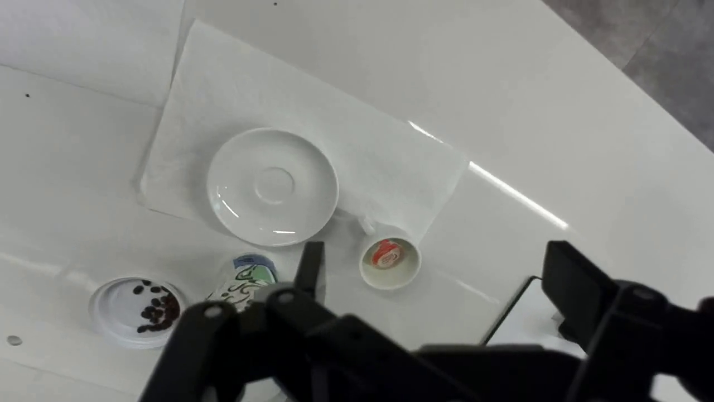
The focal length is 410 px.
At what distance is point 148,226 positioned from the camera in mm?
402

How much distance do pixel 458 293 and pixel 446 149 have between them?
0.592ft

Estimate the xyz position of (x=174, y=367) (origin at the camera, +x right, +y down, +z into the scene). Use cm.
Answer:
(-3.9, 3.5, 8.7)

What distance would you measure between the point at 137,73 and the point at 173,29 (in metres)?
0.049

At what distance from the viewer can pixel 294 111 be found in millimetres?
372

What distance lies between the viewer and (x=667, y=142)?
427 millimetres

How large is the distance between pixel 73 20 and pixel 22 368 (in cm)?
38.3

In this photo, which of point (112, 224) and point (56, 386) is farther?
point (56, 386)

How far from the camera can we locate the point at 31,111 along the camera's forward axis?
1.138 feet

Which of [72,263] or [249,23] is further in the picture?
[72,263]

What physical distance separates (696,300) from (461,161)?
0.392 metres

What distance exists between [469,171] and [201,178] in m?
0.263

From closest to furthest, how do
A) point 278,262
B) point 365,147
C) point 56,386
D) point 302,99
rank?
point 302,99 → point 365,147 → point 278,262 → point 56,386

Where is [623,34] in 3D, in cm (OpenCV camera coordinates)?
(71.2, -45.4, 110.0)

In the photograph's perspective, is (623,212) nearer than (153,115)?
No

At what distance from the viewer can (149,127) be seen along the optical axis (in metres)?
0.363

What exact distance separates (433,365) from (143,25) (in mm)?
359

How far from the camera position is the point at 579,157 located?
16.67 inches

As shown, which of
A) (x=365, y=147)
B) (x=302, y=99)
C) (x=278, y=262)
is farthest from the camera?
(x=278, y=262)

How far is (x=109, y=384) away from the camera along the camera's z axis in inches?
18.97

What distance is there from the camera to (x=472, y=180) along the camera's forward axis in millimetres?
420

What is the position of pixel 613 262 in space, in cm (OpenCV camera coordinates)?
(30.2, 7.0, 48.6)

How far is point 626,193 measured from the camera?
1.469ft
